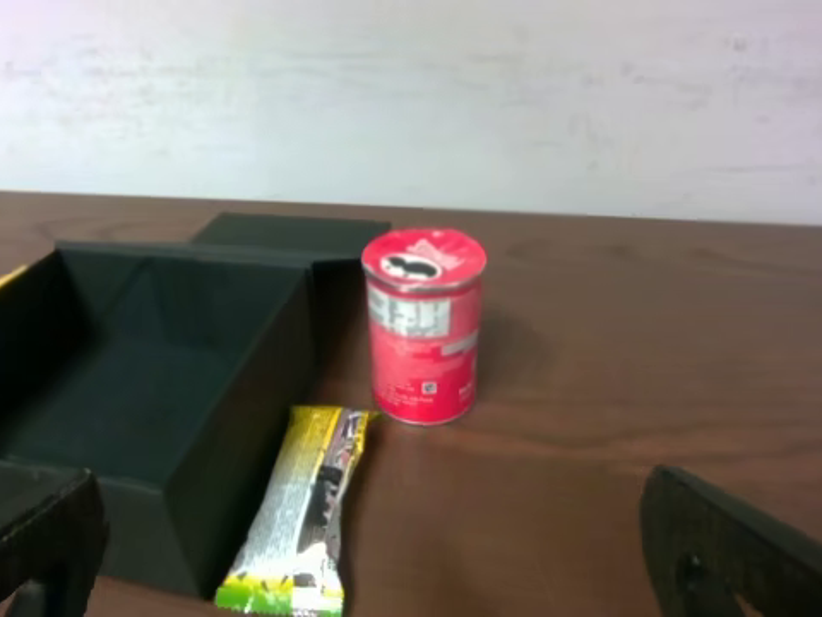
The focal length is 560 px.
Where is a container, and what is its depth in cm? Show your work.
Position in the image: (423, 264)
Endpoints: (423, 230), (423, 424)
Size in the image = 424 - 230 = 194 px
Real size: about 11.8 cm
Depth = focal length * real size / size in the image = 560 * 11.8 / 194 = 34.1 cm
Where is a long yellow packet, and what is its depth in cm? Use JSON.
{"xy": [283, 581], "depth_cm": 24.9}
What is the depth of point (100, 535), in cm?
9.5
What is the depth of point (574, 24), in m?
0.511
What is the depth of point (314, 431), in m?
0.316
